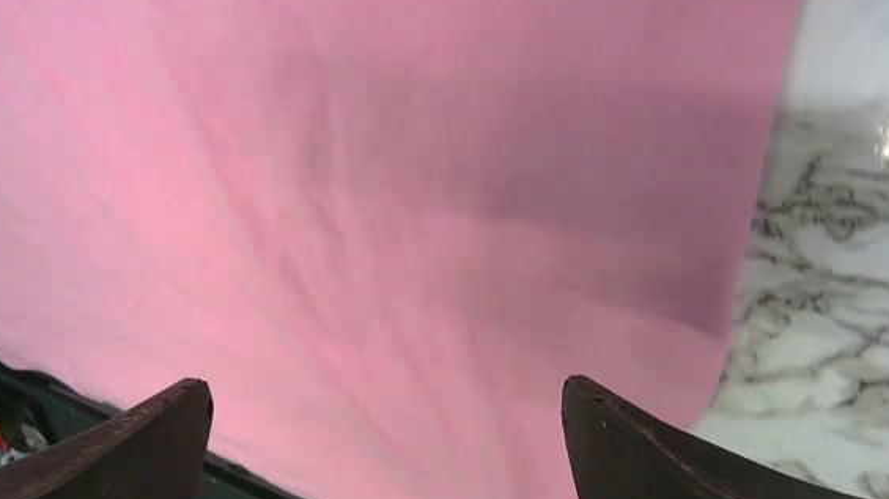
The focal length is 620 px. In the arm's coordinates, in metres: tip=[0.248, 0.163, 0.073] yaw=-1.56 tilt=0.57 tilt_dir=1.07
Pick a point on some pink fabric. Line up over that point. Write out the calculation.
Pink fabric: pixel (381, 181)
Spot straight below the gripper: (480, 280)
Gap right in the image ≈ -0.034 m
Gap up in the image ≈ 0.026 m
Image right, in the arm's axes = (cos(yaw), sin(yaw)) = (cos(-1.56), sin(-1.56)) = (0.011, -1.000)
Image up, in the arm's axes = (-sin(yaw), cos(yaw)) = (1.000, 0.011)
Move = gap right * image right + gap up * image up = -0.034 * (0.011, -1.000) + 0.026 * (1.000, 0.011) = (0.026, 0.034) m
New position = tip + move = (0.248, 0.163) + (0.026, 0.034) = (0.274, 0.197) m
Length of the move = sqrt(0.026^2 + 0.034^2) = 0.043 m
Lined up before the move (within 0.02 m)? 0.043 >= 0.02, so no
